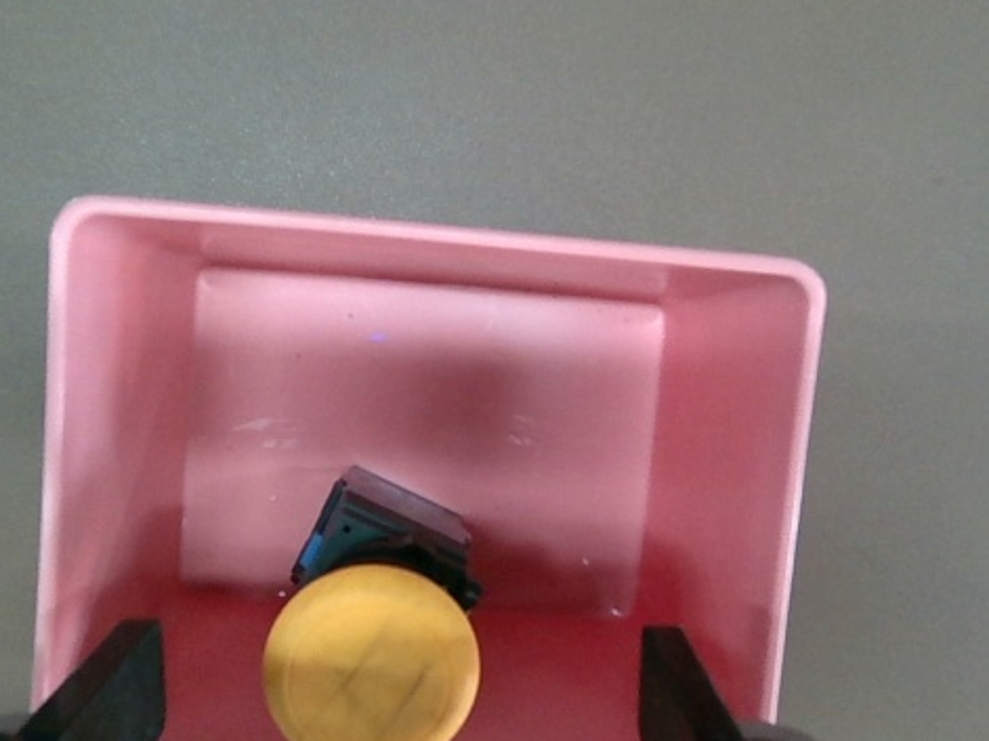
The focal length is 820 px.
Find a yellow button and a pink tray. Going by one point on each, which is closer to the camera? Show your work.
Yellow button: at (370, 662), depth ≈ 14.2 cm
Pink tray: at (599, 399), depth ≈ 22.5 cm
Depths: 14.2 < 22.5
Closer: yellow button
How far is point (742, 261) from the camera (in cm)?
15.8
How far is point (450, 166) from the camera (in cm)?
21.8
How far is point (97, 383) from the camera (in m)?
0.156
